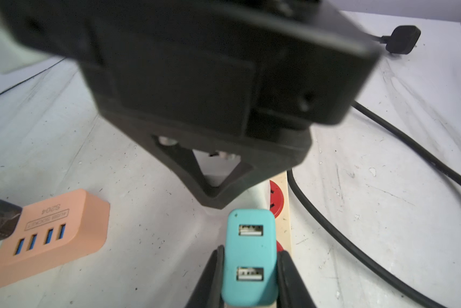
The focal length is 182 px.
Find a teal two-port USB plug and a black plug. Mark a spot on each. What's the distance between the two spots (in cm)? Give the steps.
Teal two-port USB plug: pixel (249, 287), depth ≈ 6.8 cm
Black plug: pixel (402, 39), depth ≈ 28.1 cm
Offset in the image plane ≈ 31.8 cm
Depth offset = 28.1 − 6.8 = 21.3 cm
Distance = √(offset in the image plane² + depth offset²) = √(31.8² + 21.3²) = 38.3 cm
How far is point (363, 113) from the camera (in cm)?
22.3
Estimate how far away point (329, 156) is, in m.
0.204
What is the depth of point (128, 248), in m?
0.167
